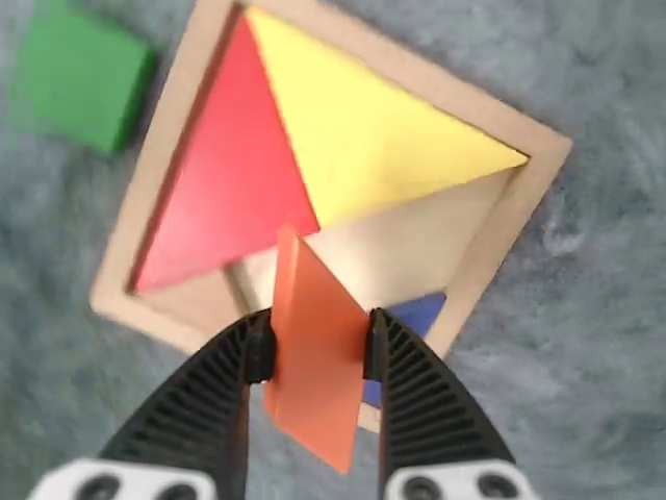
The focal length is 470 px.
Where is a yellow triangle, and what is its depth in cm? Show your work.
Location: (373, 146)
Opposite edges: (315, 212), (388, 82)
Size in the image = sqrt((388 - 315)^2 + (212 - 82)^2) = 149 px
Physical size ≈ 4.6 cm
Depth = focal length * physical size / size in the image = 470 * 4.6 / 149 = 14.5 cm
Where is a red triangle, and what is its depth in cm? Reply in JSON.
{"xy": [236, 190], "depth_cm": 15.2}
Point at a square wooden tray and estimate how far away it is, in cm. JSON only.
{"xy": [447, 240], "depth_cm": 16.1}
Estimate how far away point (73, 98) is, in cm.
14.6
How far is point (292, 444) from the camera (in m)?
0.19
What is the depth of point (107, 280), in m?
0.16
